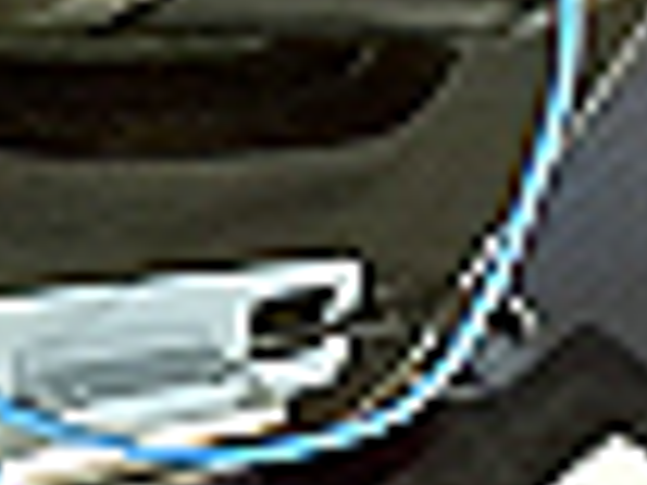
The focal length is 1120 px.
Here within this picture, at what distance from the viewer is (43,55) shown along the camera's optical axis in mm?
341

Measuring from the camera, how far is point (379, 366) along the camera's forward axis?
467mm

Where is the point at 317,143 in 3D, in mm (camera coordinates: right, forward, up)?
(-3, 364, 32)

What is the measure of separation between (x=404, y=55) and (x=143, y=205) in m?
0.112

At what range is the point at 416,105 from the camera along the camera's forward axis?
1.272ft

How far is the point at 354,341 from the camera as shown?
17.73 inches

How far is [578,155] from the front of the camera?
1220 millimetres

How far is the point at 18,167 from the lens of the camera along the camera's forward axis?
28.7cm

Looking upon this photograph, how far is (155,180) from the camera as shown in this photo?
12.66 inches

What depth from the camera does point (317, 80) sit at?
0.400 meters

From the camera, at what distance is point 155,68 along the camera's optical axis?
0.369 m

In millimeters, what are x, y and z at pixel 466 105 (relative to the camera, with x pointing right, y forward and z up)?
(51, 437, 52)

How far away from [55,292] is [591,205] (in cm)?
102.4

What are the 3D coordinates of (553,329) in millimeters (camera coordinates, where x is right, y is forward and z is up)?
(256, 1381, -99)
